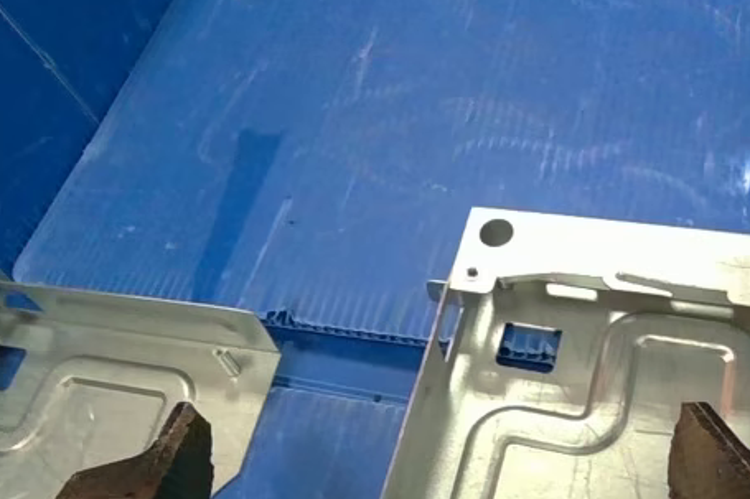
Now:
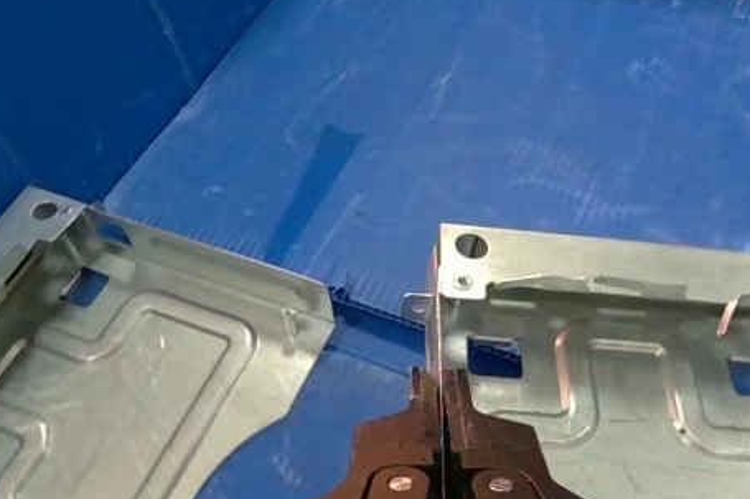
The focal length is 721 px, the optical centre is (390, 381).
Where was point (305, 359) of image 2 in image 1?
[253, 402]
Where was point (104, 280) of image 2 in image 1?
[21, 356]
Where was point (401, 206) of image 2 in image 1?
[337, 203]
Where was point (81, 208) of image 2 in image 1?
out of view
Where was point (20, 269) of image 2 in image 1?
out of view
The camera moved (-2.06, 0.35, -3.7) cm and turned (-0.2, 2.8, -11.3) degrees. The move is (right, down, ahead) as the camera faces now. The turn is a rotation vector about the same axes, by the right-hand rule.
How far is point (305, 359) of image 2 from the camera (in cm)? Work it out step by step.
In image 1: (253, 402)
Lens distortion: small
With the camera's turn undone = (253, 402) rotated by (0.2, -2.8, 11.3) degrees = (215, 369)
Shift in x = 215 − 305 = -90 px
Pixels from centre = 215 − 390 = -175 px
Depth = (focal length × move right − pixels from centre × move ahead) / shift = (721 × (-2.06) − (-175) × (-3.7)) / (-90) = (-1485.26 − 647.5) / (-90) = -2132.76 / (-90) = 23.7 cm
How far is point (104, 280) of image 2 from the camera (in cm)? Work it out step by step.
In image 1: (21, 356)
Lens distortion: small
With the camera's turn undone = (21, 356) rotated by (0.2, -2.8, 11.3) degrees = (-12, 276)
Shift in x = -12 − 104 = -116 px
Pixels from centre = -12 − 390 = -402 px
Depth = (focal length × move right − pixels from centre × move ahead) / shift = (721 × (-2.06) − (-402) × (-3.7)) / (-116) = (-1485.26 − 1487.4) / (-116) = -2972.66 / (-116) = 25.6 cm
